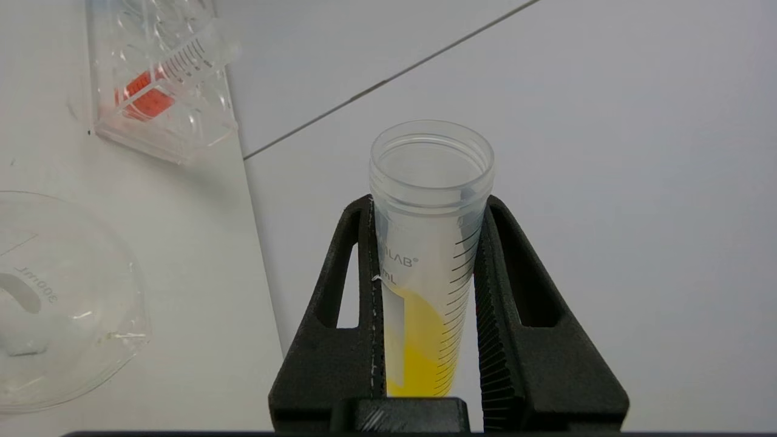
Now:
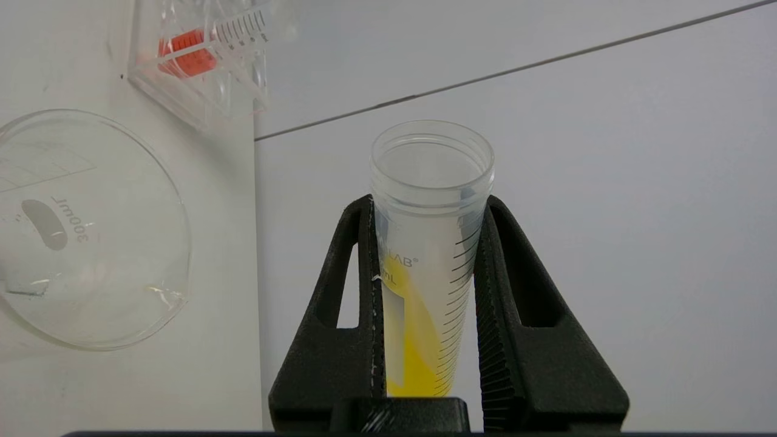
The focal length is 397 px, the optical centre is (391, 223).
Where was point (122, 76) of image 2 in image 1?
[90, 132]
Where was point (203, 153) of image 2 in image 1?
[189, 185]
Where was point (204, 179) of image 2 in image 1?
[194, 210]
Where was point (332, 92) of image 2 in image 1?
[306, 96]
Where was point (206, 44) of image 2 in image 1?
[154, 84]
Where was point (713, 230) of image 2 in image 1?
[720, 156]
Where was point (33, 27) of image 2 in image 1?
out of view
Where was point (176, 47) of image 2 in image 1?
[131, 93]
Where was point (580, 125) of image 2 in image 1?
[557, 74]
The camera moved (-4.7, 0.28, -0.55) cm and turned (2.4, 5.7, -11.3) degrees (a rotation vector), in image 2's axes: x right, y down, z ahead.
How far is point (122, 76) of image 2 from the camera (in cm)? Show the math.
In image 1: (90, 132)
Lens distortion: small
With the camera's turn undone = (90, 132) rotated by (-2.4, -5.7, 11.3) degrees = (52, 77)
Disparity in x = 52 − 122 = -70 px
Pixels from centre = 52 − 391 = -339 px
Depth = (focal length × move right − pixels from centre × move ahead) / disparity = (397 × (-4.7) − (-339) × (-0.55)) / (-70) = (-1865.9 − 186.45) / (-70) = -2052.35 / (-70) = 29.3 cm
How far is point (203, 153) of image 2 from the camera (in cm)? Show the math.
In image 1: (189, 185)
Lens distortion: small
With the camera's turn undone = (189, 185) rotated by (-2.4, -5.7, 11.3) degrees = (149, 155)
Disparity in x = 149 − 203 = -54 px
Pixels from centre = 149 − 391 = -242 px
Depth = (focal length × move right − pixels from centre × move ahead) / disparity = (397 × (-4.7) − (-242) × (-0.55)) / (-54) = (-1865.9 − 133.1) / (-54) = -1999 / (-54) = 37.0 cm
